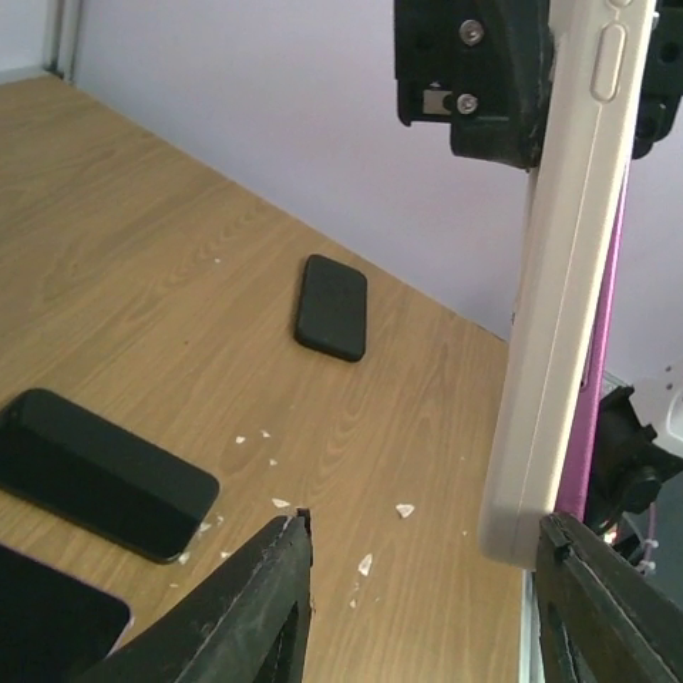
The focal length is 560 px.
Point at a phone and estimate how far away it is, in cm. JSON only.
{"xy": [46, 451], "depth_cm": 35.4}
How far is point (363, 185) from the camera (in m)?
0.734
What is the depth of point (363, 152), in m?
0.710
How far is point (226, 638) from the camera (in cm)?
6.0
